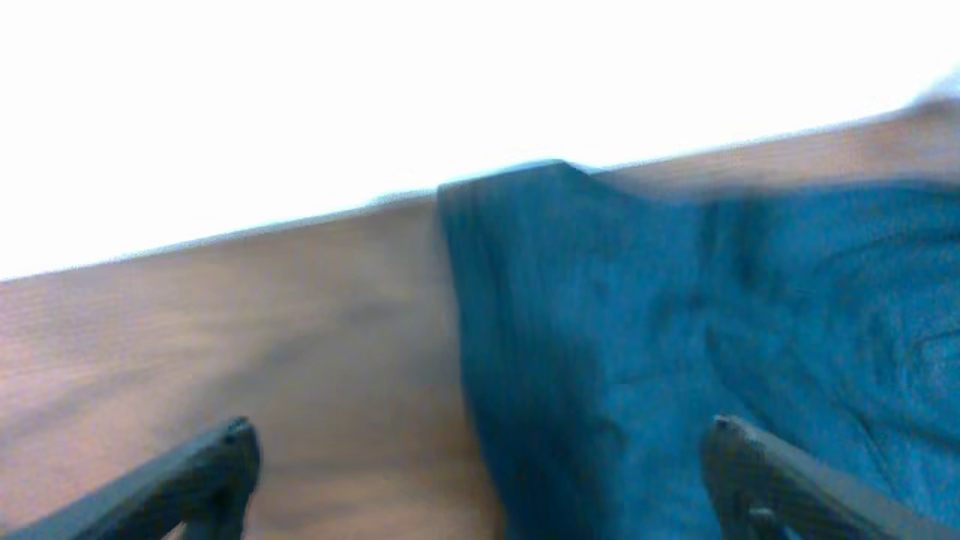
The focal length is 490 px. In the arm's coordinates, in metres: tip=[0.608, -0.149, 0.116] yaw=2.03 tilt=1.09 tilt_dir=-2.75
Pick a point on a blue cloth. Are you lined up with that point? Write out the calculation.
Blue cloth: at (662, 314)
Where the gripper would land if lowered vertically: (441, 534)
Error right in the picture ≈ 0.114 m
Error up in the picture ≈ 0.108 m
Picture right, in the arm's axes = (cos(yaw), sin(yaw)) = (cos(2.03), sin(2.03)) = (-0.443, 0.896)
Picture up, in the arm's axes = (-sin(yaw), cos(yaw)) = (-0.896, -0.443)
Move = error right × picture right + error up × picture up = 0.114 × (-0.443, 0.896) + 0.108 × (-0.896, -0.443) = (-0.147, 0.054) m
New position = tip + move = (0.608, -0.149) + (-0.147, 0.054) = (0.461, -0.095) m
Length of the move = √((-0.147)² + 0.054²) = 0.157 m
Lined up (within 0.02 m)? 0.157 ≥ 0.02, so no
